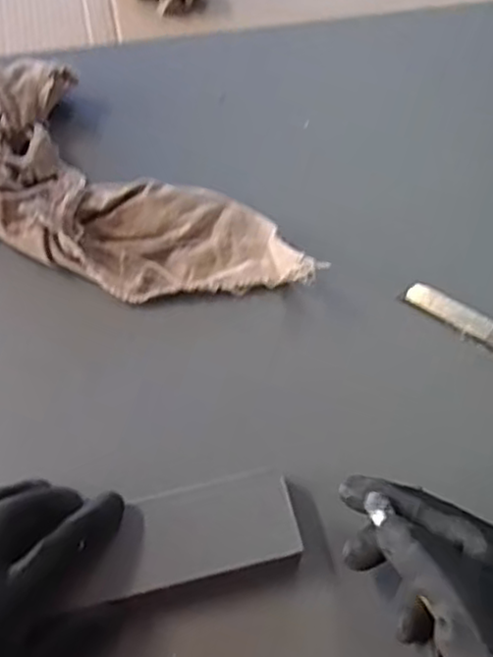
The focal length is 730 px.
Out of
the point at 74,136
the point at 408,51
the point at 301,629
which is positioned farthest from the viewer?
the point at 408,51

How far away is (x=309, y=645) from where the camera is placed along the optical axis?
1.304 feet

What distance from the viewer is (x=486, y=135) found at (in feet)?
2.44

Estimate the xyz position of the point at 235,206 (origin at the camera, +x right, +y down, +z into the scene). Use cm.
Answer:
(-0.8, -8.7, 51.6)

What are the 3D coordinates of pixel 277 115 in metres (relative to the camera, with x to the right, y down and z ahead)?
(0.032, -0.220, 0.747)

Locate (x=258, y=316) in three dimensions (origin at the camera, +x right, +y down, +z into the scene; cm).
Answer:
(0.8, -0.8, 48.2)

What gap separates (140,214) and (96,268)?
0.05m

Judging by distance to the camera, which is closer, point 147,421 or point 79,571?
point 79,571

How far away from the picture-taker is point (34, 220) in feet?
1.57

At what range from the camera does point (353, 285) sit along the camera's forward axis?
81.8 cm

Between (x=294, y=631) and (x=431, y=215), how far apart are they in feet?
1.68

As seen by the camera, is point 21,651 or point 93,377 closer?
point 21,651

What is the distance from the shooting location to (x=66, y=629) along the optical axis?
36.9 centimetres

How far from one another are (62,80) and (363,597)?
0.41 m

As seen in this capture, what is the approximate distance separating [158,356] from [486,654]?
259 mm

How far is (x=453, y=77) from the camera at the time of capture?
0.73 m

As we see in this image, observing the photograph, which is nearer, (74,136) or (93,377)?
(93,377)

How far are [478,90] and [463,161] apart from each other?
7.2 cm

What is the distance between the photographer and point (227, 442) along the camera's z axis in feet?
1.52

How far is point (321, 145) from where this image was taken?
2.522ft

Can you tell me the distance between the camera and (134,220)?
0.50 meters

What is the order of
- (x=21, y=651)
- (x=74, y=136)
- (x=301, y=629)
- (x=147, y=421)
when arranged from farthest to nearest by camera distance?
1. (x=74, y=136)
2. (x=147, y=421)
3. (x=301, y=629)
4. (x=21, y=651)

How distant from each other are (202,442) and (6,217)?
0.645ft
